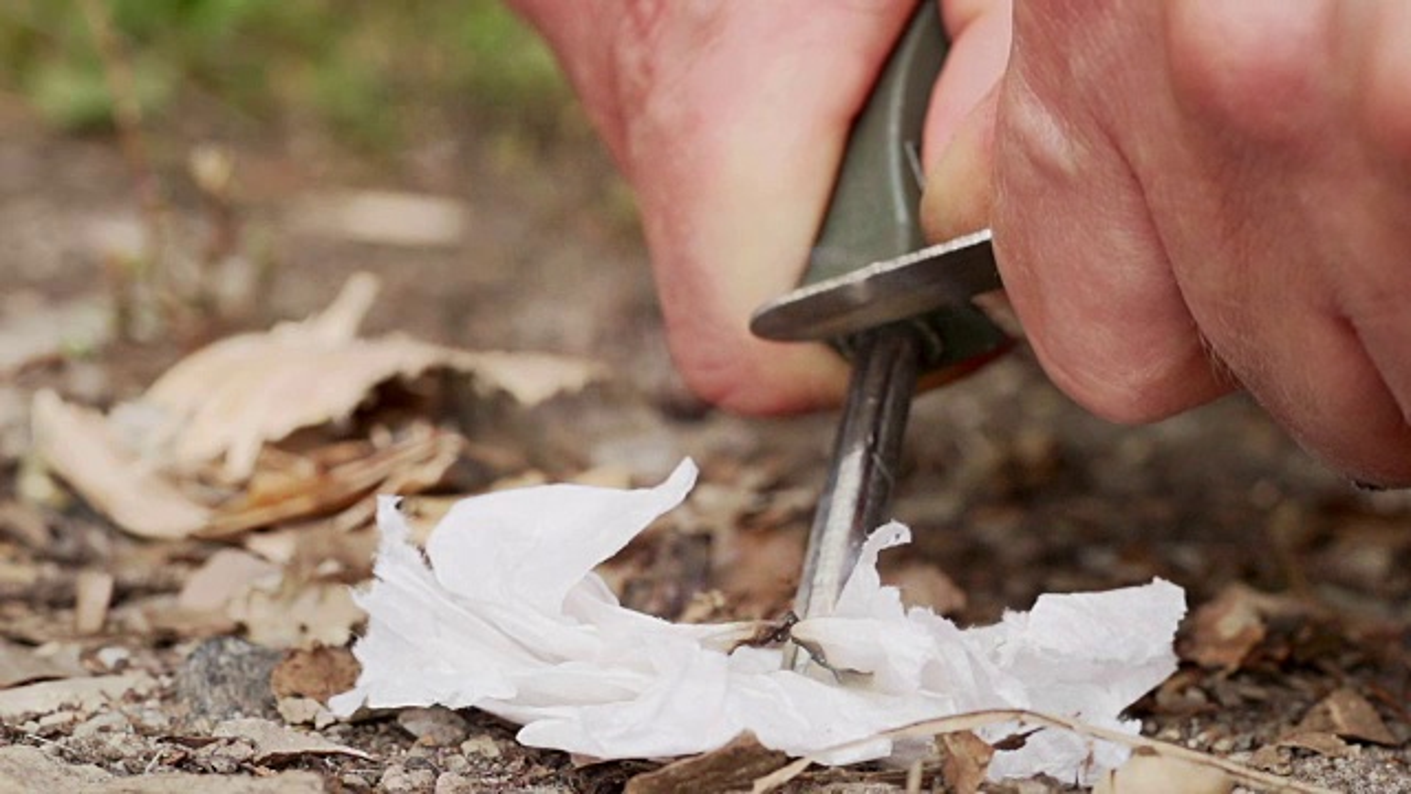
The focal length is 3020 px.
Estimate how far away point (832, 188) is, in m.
0.446
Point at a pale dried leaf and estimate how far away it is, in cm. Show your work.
Pixel: (309, 387)
Edge pixels: (115, 417), (591, 365)
Size in the image = sqrt((591 - 115)**2 + (417 - 365)**2) = 479 px
Actual size ~ 8.1 cm
Distance = focal length * actual size / size in the image = 3020 * 8.1 / 479 = 51.1 cm
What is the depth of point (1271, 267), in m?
0.348
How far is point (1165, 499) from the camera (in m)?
0.540
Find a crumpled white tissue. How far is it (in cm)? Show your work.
Pixel: (688, 680)
Edge pixels: (358, 601), (1151, 687)
Size in the image = sqrt((1151 - 358)**2 + (687 - 601)**2) = 798 px
Actual size ~ 10.2 cm
Distance = focal length * actual size / size in the image = 3020 * 10.2 / 798 = 38.6 cm
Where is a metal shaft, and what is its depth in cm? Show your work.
Pixel: (860, 466)
Edge pixels: (799, 669), (905, 325)
Size in the image = sqrt((905 - 799)**2 + (669 - 325)**2) = 360 px
Actual size ~ 5.0 cm
Distance = focal length * actual size / size in the image = 3020 * 5.0 / 360 = 41.9 cm
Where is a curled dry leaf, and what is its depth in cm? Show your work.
Pixel: (267, 406)
Edge pixels: (56, 468), (589, 362)
Size in the image = sqrt((589 - 56)**2 + (468 - 362)**2) = 543 px
Actual size ~ 9.0 cm
Distance = focal length * actual size / size in the image = 3020 * 9.0 / 543 = 50.1 cm
